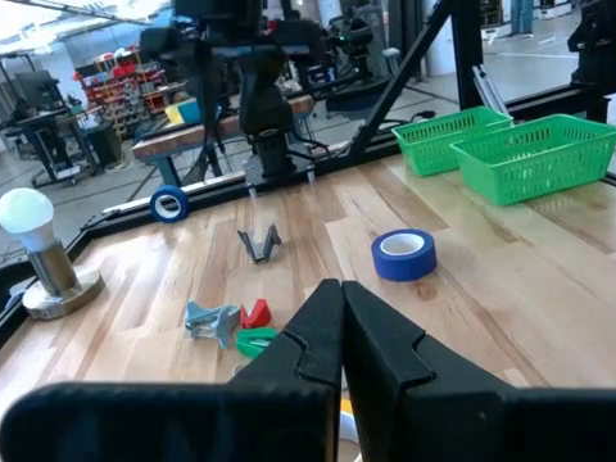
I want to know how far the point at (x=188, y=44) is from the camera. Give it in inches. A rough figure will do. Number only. 17
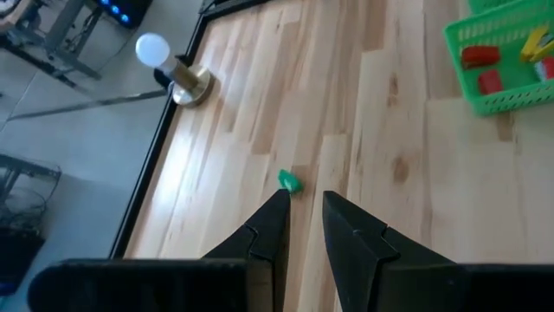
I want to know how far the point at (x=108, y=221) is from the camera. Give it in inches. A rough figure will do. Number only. 81
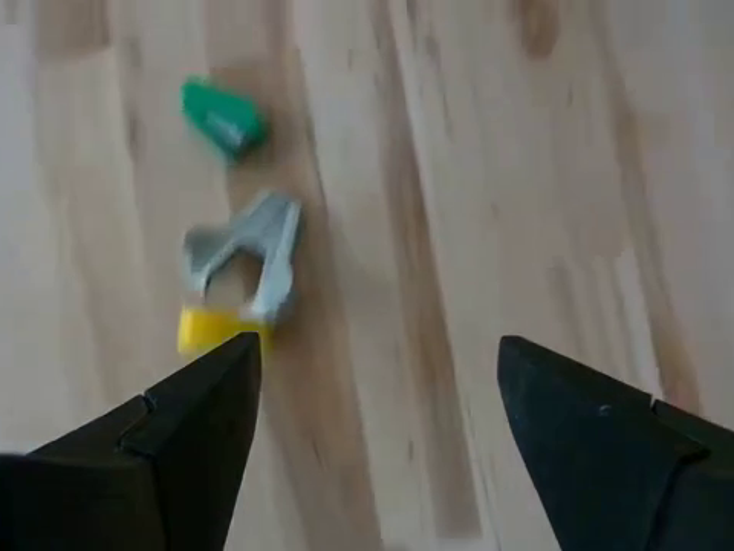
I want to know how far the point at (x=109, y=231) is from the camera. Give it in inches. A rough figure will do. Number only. 9
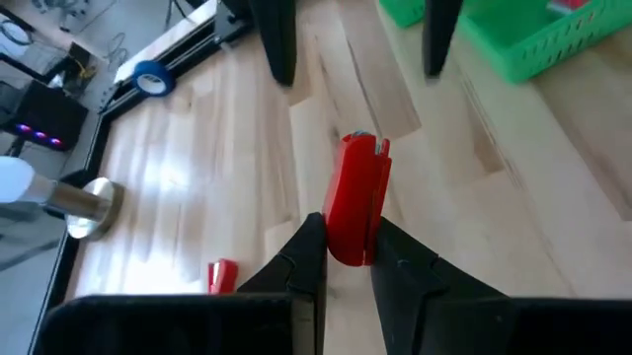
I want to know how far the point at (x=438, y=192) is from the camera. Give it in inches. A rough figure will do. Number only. 10
